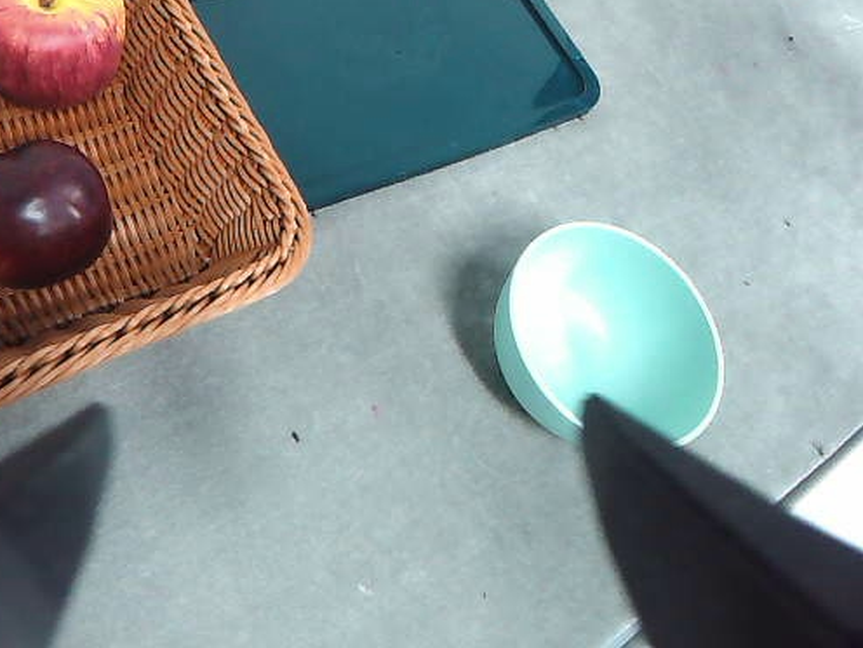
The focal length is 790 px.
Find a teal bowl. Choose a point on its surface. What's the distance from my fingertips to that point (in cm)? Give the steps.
Where the fingertips would meet: pixel (355, 420), depth ≈ 12.3 cm
Teal bowl: pixel (609, 328), depth ≈ 45.8 cm
Forward = object depth - fingertip depth = 45.8 - 12.3 = 33.5 cm
Right of the fingertips ≈ 15.0 cm
Down from the fingertips ≈ 2.7 cm
Total distance = √(forward² + right² + down²) = √(33.5² + 15.0² + 2.7²) = 36.8 cm
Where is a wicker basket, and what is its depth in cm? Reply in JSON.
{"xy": [216, 185], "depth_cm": 38.2}
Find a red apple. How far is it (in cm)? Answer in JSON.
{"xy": [46, 21], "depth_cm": 34.5}
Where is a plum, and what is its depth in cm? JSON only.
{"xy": [33, 213], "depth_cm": 30.8}
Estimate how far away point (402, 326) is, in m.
0.420
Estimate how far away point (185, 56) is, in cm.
38.5
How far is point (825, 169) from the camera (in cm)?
59.6
